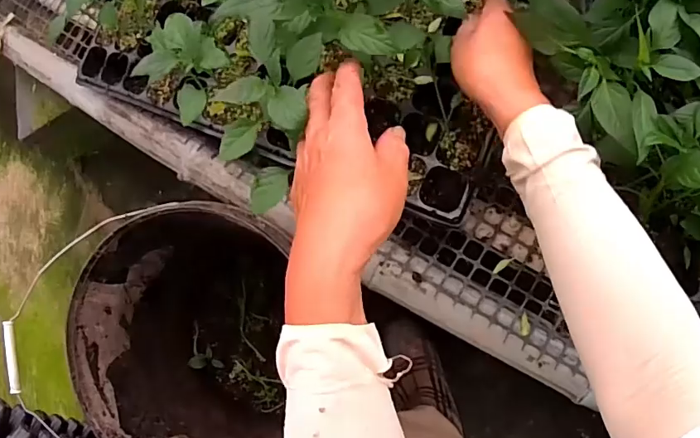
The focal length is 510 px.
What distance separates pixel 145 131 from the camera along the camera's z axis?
0.60m

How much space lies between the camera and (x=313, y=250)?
29.8 cm

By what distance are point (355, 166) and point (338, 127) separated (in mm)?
36

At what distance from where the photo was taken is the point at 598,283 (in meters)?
0.29

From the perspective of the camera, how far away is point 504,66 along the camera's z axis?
0.35m

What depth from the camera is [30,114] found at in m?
0.78

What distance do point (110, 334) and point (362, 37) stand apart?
1.550 ft

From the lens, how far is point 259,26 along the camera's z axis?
0.38m

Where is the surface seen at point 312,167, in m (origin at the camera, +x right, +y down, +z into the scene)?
(-0.024, -0.033, 0.326)

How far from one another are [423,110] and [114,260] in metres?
0.38

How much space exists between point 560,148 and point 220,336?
2.138 ft

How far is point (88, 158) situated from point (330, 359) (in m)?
0.87

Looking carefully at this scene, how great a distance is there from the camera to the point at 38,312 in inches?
36.51

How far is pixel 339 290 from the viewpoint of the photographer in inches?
11.27

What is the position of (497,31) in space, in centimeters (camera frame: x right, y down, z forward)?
(11.0, -14.5, 36.2)

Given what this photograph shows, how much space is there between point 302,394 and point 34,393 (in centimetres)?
95.1

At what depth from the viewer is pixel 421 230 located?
54.0cm

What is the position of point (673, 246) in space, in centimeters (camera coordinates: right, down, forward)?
(32.7, 2.6, 44.4)
